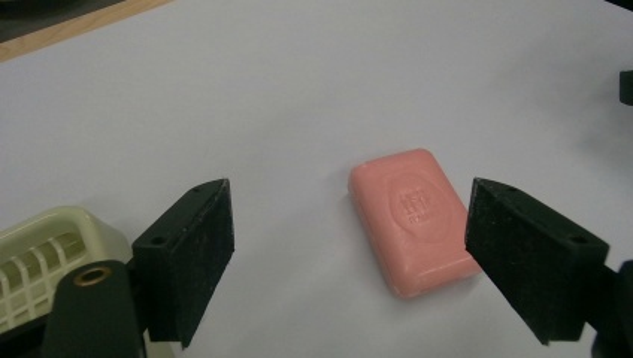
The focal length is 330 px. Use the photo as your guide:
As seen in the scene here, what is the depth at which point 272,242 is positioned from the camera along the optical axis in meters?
0.192

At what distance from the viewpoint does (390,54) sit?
0.282 meters

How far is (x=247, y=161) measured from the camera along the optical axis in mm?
222

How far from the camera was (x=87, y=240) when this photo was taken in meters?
0.159

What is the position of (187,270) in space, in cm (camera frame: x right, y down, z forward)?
(-2.8, 2.0, 7.0)

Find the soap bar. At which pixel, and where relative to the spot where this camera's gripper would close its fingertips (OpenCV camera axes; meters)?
(414,218), offset (0.041, 0.013, 0.056)

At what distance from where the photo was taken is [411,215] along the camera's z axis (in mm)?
171

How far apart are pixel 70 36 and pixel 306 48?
228mm

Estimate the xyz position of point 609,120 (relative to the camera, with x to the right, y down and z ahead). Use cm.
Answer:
(22.1, -4.5, 24.3)

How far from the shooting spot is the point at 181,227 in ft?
0.233

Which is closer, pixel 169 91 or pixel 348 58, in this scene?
pixel 169 91

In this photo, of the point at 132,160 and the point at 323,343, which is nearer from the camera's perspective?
the point at 323,343

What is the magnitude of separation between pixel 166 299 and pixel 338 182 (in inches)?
6.14

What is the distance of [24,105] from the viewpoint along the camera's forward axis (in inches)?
9.81

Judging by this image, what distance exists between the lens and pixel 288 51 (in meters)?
0.283

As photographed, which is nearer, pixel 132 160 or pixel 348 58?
pixel 132 160

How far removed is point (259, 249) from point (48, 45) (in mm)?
297

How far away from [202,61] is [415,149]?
19.5 centimetres

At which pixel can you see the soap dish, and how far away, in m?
(42, 258), 0.168 m
